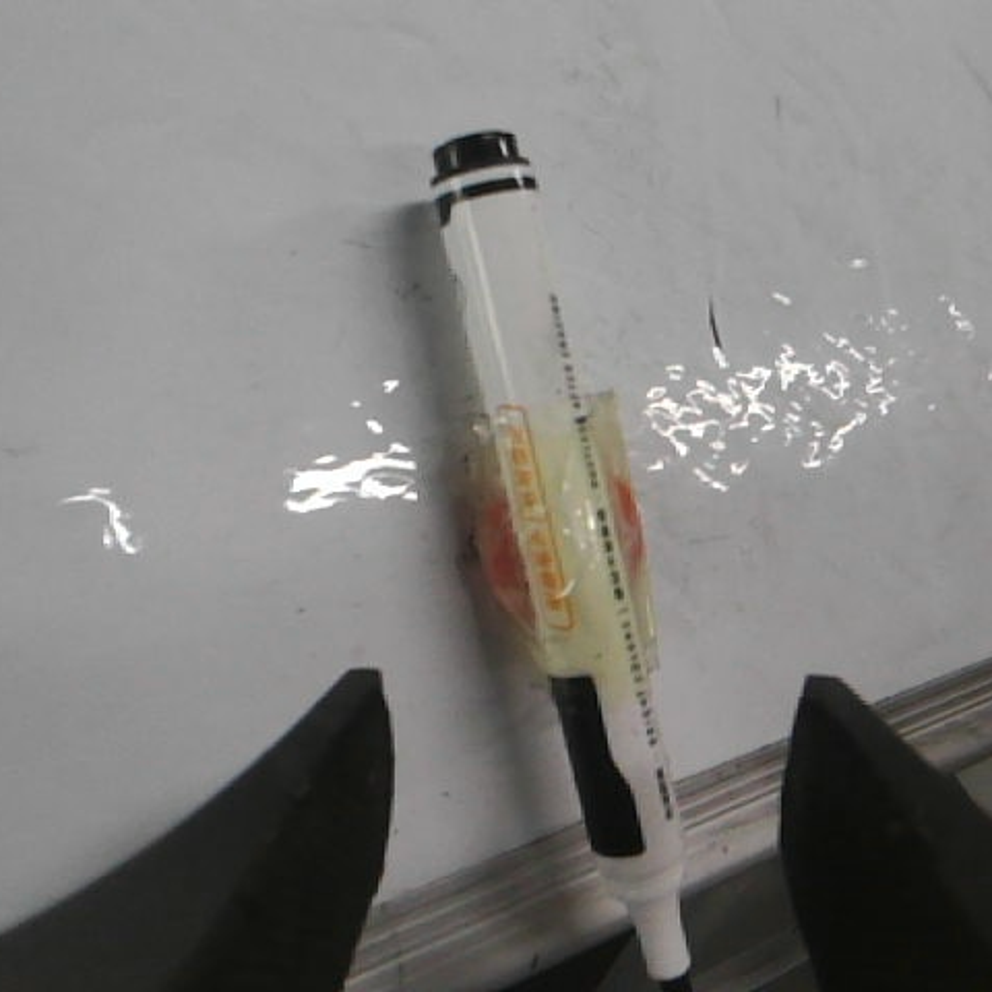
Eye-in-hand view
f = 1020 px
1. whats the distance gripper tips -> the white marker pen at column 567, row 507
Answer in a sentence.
Measured from the fingertips, the white marker pen at column 567, row 507 is 0.042 meters away.
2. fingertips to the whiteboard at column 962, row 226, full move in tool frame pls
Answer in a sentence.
For the jaws to reach the whiteboard, they need to travel 0.078 meters to the right, 0.041 meters up and 0.119 meters forward.
